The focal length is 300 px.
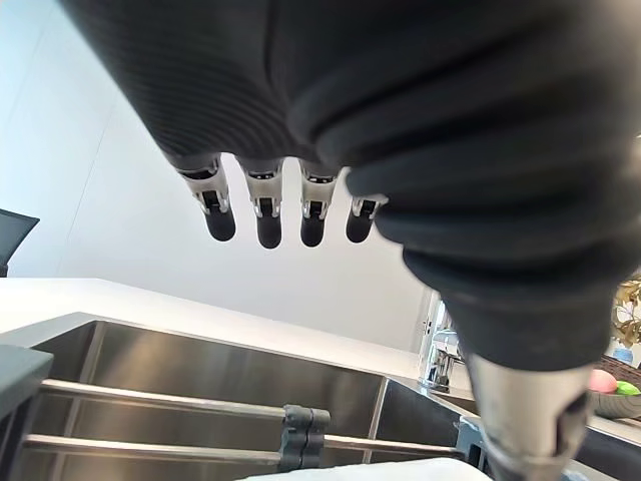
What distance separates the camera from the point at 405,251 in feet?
0.262

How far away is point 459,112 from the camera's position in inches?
2.01

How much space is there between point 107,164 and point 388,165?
1.608m

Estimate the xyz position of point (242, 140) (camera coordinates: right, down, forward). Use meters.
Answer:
(-0.023, -0.028, 0.079)

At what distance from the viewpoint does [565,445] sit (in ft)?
0.299

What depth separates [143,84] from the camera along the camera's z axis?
6.5cm

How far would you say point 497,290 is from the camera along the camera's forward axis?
0.062 meters

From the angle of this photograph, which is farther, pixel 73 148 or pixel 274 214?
pixel 73 148

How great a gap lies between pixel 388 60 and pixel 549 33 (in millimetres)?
24

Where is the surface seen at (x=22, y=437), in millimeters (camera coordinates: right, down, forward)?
(-89, 54, 85)

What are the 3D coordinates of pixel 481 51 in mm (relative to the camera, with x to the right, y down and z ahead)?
(24, -32, 49)

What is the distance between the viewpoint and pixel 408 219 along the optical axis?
0.069 m

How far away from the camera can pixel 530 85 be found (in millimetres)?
48

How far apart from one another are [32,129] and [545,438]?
5.875 ft

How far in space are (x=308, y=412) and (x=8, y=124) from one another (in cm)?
175.4

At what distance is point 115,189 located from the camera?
131.1 cm

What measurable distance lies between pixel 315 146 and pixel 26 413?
108 millimetres

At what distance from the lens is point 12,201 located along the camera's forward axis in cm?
120.6

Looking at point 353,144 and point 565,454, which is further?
point 565,454

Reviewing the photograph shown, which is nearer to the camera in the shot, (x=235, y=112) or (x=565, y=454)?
(x=235, y=112)

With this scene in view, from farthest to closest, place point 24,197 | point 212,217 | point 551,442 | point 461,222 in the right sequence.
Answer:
point 24,197 > point 212,217 > point 551,442 > point 461,222

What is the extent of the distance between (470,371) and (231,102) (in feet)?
0.307

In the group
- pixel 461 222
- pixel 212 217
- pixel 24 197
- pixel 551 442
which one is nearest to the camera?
pixel 461 222
